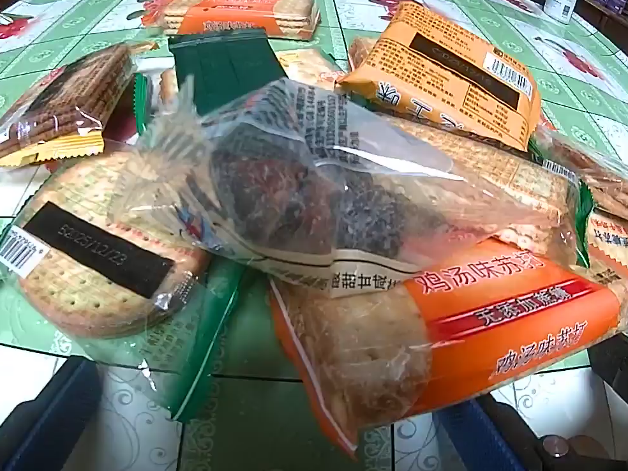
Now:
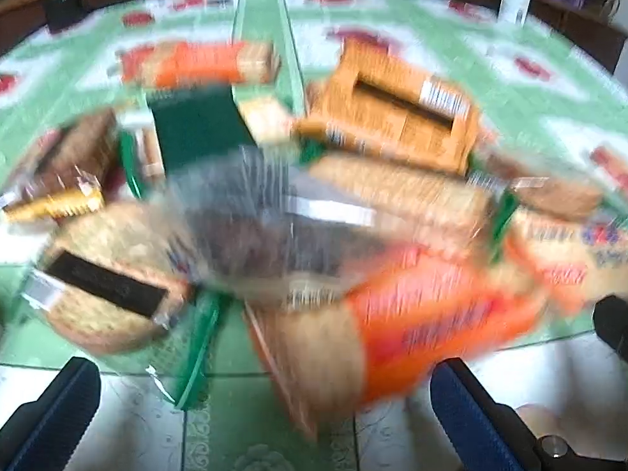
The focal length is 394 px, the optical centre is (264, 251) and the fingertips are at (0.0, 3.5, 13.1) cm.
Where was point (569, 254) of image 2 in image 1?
out of view
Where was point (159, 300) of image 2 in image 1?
[161, 274]
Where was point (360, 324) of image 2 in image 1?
[423, 318]
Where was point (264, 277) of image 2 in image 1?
[304, 249]
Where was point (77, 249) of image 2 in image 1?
[67, 204]
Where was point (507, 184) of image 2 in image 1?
[578, 174]
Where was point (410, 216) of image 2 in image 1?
[484, 192]
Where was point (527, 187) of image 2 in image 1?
[596, 182]
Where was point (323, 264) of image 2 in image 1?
[382, 238]
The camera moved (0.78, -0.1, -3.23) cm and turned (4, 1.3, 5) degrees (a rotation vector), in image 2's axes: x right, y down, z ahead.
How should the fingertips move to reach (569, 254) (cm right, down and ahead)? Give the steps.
In image 1: out of view, so can't triangulate
Depth ≈ 14.4 cm
Right of the camera ≈ 14.4 cm
Down from the camera ≈ 0.2 cm
From the fingertips = (right, down, depth) − fingertips = (14.4, 0.2, 14.4) − (0.0, 3.5, 13.1) = (14.4, -3.3, 1.3) cm
Between the fingers? no
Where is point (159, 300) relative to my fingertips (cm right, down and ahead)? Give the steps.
In image 1: (161, 274)
Lens distortion: small
Corrected for the turn = (161, 274) rotated by (-4, -1.3, -5) degrees = (154, 311)
Shift in y = 311 − 300 = 11 px
Pixels from centre = 311 − 251 = 60 px
Depth = (focal length × move down − pixels from centre × move ahead) / shift = (394 × (-0.1) − 60 × (-3.23)) / 11 = (-39.4 − (-193.8)) / 11 = 154.4 / 11 = 14.0 cm
Right of the camera = (x − centre x) × depth / focal length = (159 − 264) × 14.0 / 394 = -3.7 cm
Down from the camera = (y − centre y) × depth / focal length = (300 − 251) × 14.0 / 394 = 1.7 cm
From the fingertips = (right, down, depth) − fingertips = (-3.7, 1.7, 14.0) − (0.0, 3.5, 13.1) = (-3.7, -1.8, 0.9) cm
Between the fingers? maybe
